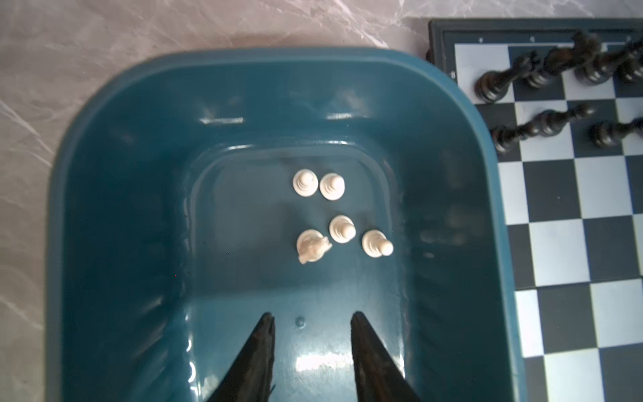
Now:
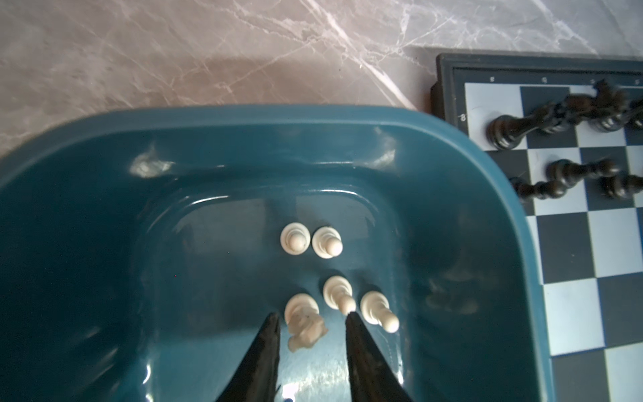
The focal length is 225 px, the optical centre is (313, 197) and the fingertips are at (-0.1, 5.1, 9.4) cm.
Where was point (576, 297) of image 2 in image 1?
[561, 235]
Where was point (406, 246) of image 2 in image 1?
[401, 189]
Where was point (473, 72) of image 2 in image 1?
[462, 34]
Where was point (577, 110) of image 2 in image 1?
[559, 61]
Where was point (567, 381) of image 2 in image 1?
[553, 311]
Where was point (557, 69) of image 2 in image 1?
[544, 28]
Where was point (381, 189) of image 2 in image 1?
[378, 139]
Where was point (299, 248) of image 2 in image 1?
[309, 190]
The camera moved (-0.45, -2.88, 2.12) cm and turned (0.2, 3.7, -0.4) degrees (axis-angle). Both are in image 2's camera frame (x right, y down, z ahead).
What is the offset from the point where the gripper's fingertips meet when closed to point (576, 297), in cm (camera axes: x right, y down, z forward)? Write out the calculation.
Same point in image 1: (561, 235)
Lens distortion: small
Corrected for the turn = (561, 235) rotated by (-0.2, -3.7, 0.4) degrees = (531, 235)
Disparity in y = 235 - 297 = -62 px
Pixels from centre = 235 - 197 = 38 px
Depth = (focal length * move down - pixels from centre * move ahead) / disparity = (225 * (-2.88) - 38 * 2.12) / (-62) = (-648 - 80.56) / (-62) = -728.56 / (-62) = 11.8 cm
Right of the camera ≈ 13.8 cm
Down from the camera ≈ 4.9 cm
From the fingertips = (right, down, depth) - fingertips = (13.8, 4.9, 11.8) - (-0.1, 5.1, 9.4) = (13.9, -0.2, 2.4) cm
Would the fingertips close on that exact spot? no
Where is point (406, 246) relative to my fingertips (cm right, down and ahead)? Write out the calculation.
Same point in image 1: (401, 189)
Lens distortion: small
Corrected for the turn = (401, 189) rotated by (-0.2, -3.7, 0.4) degrees = (385, 191)
Disparity in y = 191 - 246 = -55 px
Pixels from centre = 191 - 197 = -6 px
Depth = (focal length * move down - pixels from centre * move ahead) / disparity = (225 * (-2.88) - (-6) * 2.12) / (-55) = (-648 - (-12.72)) / (-55) = -635.28 / (-55) = 11.6 cm
Right of the camera ≈ 4.8 cm
Down from the camera ≈ 2.3 cm
From the fingertips = (right, down, depth) - fingertips = (4.8, 2.3, 11.6) - (-0.1, 5.1, 9.4) = (4.9, -2.8, 2.2) cm
Would the fingertips close on that exact spot? no
